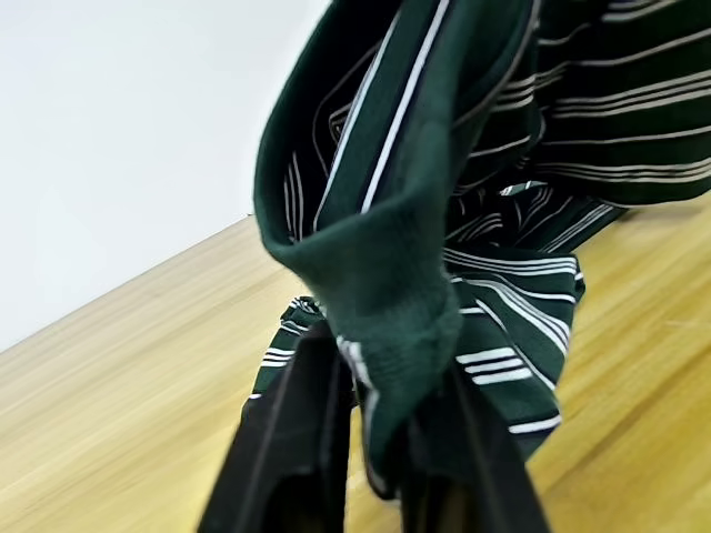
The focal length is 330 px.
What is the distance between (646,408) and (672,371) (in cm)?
1.9

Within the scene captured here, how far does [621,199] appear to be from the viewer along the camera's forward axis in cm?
18.3

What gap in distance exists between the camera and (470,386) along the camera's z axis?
0.214 feet

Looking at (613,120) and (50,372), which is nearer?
(613,120)

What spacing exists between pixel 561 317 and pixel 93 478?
259 mm

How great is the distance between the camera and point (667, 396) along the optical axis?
10.9cm

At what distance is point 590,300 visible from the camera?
6.04 inches

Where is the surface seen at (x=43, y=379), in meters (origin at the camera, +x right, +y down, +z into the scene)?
(-0.357, 0.102, 0.377)

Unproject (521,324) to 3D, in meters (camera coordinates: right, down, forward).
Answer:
(0.061, 0.014, 0.127)

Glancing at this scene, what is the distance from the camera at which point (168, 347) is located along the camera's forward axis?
305mm

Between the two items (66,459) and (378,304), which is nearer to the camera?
(378,304)

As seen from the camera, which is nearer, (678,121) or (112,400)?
(678,121)

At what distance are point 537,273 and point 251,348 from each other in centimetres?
19.0

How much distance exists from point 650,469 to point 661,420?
0.02 meters

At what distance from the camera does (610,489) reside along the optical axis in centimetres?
9.5

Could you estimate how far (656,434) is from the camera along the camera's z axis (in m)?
0.10

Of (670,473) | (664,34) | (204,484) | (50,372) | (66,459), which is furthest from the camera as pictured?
(50,372)

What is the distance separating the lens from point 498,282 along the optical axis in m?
0.15

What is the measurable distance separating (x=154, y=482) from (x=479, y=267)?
7.84 inches

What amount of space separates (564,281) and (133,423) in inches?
10.43

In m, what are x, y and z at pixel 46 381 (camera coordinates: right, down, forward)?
(-0.344, 0.102, 0.366)

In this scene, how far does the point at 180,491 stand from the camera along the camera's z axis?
0.517 ft

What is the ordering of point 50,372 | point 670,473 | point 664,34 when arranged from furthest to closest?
point 50,372 → point 664,34 → point 670,473
